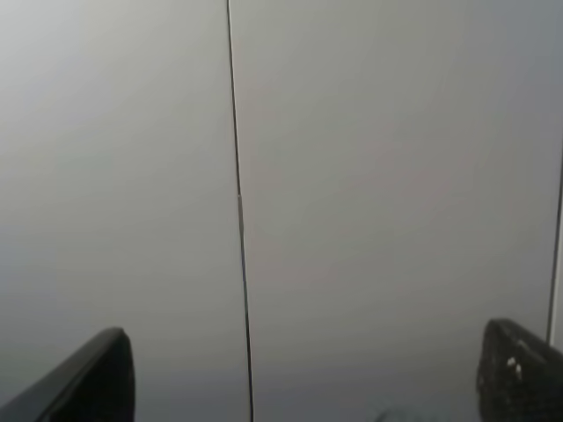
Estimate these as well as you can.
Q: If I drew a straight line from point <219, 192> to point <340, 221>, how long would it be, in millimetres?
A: 153 millimetres.
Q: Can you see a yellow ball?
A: Nope.
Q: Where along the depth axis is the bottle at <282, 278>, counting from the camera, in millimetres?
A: I don't see any bottle in this image.
